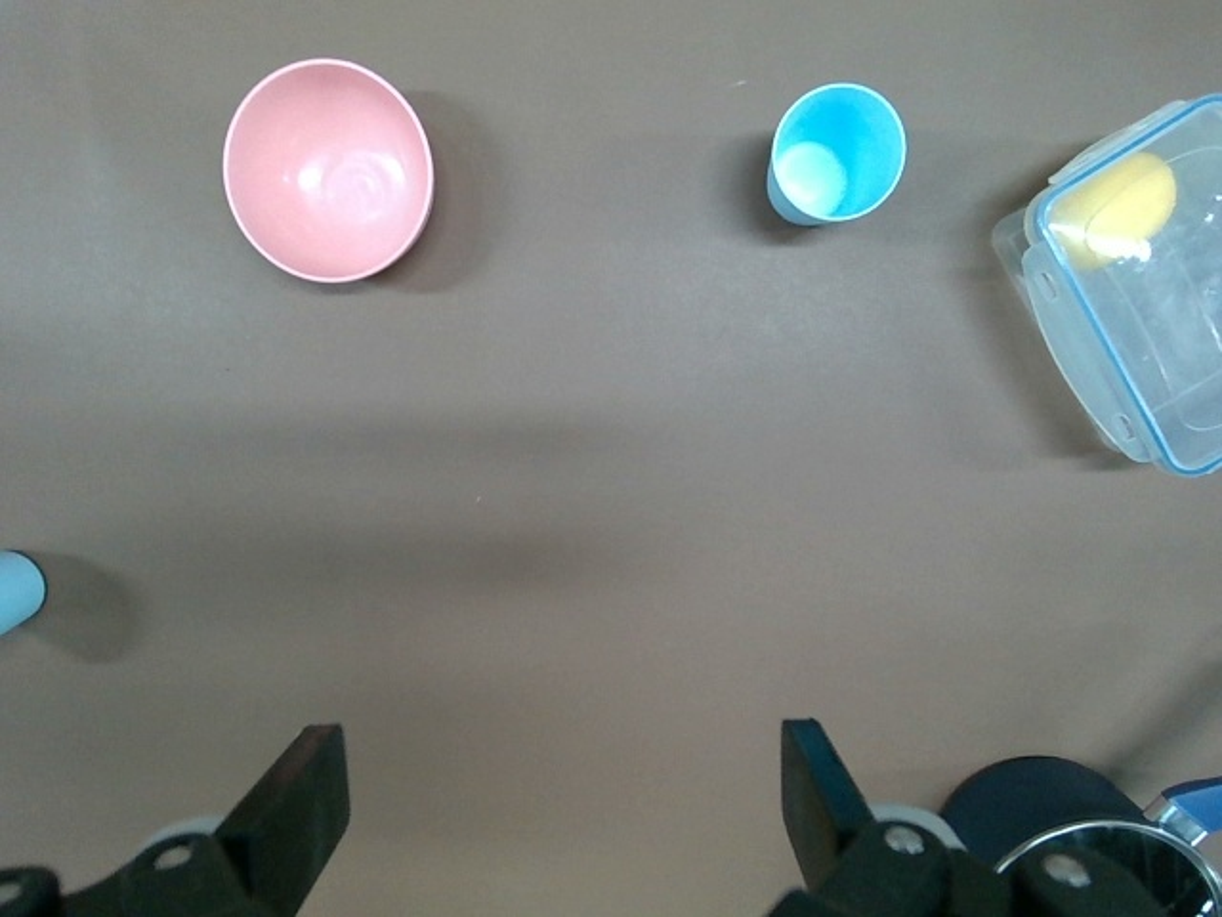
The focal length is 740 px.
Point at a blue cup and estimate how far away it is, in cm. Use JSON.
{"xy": [23, 587], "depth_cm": 54.1}
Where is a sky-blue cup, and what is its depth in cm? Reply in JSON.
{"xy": [837, 144], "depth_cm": 48.7}
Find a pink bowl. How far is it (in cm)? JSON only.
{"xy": [329, 161], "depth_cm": 49.4}
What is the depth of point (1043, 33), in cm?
48.5
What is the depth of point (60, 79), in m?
0.509
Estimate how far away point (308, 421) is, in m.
0.538
